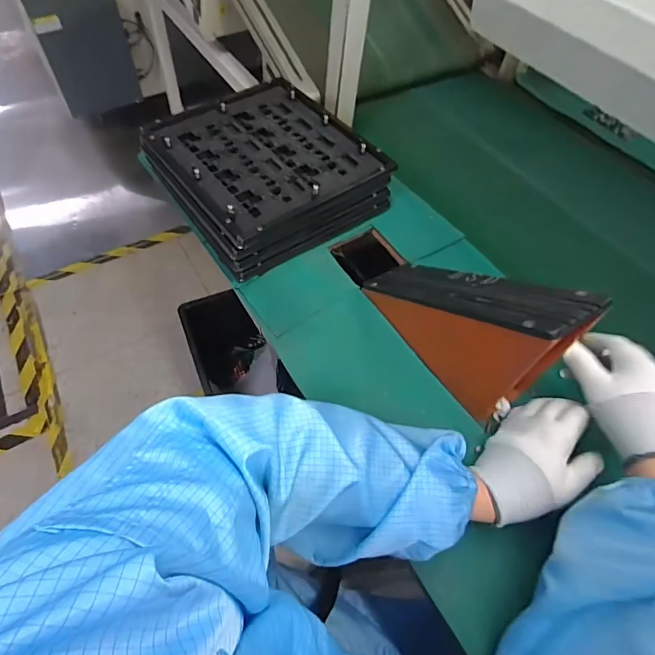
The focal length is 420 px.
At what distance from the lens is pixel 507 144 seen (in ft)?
2.933

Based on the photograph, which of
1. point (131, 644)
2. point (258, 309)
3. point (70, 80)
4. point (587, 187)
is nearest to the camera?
point (131, 644)

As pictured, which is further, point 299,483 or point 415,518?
point 415,518

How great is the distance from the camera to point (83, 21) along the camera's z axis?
1.552m

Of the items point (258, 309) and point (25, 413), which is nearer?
point (258, 309)

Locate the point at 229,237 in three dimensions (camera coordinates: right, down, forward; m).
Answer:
(-0.127, -0.115, 0.534)

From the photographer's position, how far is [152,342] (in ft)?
4.335

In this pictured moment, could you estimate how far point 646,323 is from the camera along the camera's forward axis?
32.46 inches

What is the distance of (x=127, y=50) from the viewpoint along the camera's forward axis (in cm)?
159.1

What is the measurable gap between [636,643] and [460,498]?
147 mm

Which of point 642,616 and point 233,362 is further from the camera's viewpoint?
point 233,362

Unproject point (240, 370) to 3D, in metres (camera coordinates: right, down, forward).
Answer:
(-0.244, 0.119, 1.154)

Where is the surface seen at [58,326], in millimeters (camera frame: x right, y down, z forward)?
(-875, -3, 1311)

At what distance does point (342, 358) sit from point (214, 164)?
343 millimetres

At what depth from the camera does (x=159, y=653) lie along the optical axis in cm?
14.6

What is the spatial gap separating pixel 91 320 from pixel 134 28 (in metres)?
1.154

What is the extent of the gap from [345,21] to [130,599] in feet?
2.376

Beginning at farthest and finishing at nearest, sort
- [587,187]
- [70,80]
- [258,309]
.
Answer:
[70,80], [587,187], [258,309]

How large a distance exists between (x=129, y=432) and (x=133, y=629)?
15.7cm

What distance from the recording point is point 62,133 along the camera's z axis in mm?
1836

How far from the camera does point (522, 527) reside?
0.407 m

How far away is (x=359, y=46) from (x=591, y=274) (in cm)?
60.2

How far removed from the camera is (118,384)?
1.247 metres
